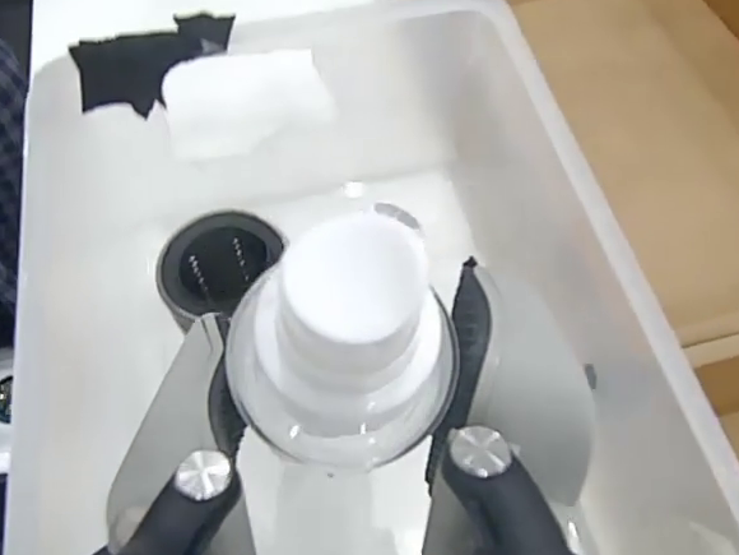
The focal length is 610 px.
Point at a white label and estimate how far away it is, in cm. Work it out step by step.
Pixel: (245, 103)
Endpoints: (166, 116), (324, 86)
Size in pixels = √((324 - 166)² + (116 - 86)²) = 161 px
Real size ≈ 6.9 cm
Distance from the camera = focal length × real size / size in pixels = 610 × 6.9 / 161 = 26.1 cm
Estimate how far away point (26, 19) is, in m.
1.118
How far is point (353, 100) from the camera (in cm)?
27.7
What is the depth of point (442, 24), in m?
0.251
